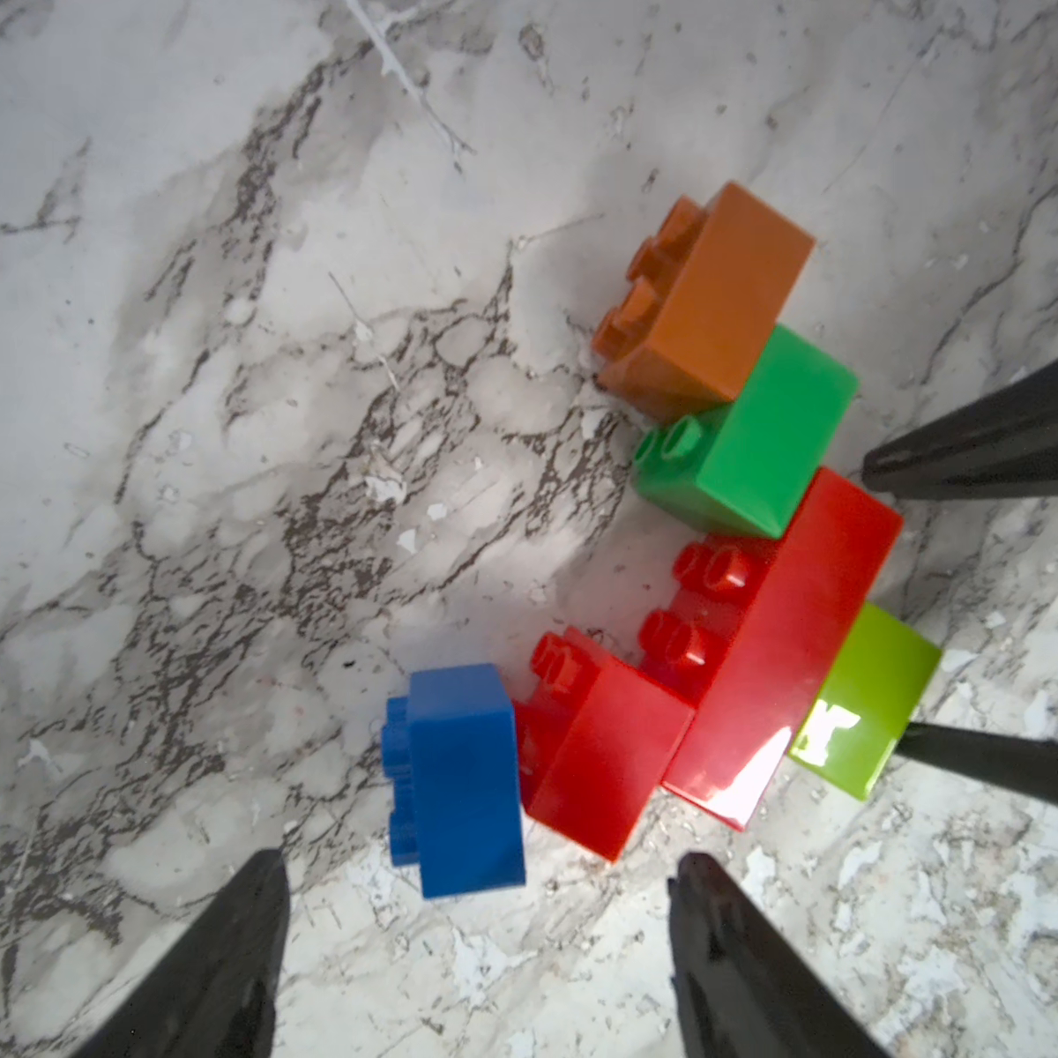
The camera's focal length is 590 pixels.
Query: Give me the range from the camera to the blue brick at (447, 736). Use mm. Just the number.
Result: 103
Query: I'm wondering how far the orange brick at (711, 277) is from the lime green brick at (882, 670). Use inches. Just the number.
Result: 3
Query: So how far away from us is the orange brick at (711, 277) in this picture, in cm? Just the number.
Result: 11
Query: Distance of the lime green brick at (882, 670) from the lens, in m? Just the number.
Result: 0.12
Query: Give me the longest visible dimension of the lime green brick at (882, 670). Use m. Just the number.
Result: 0.03
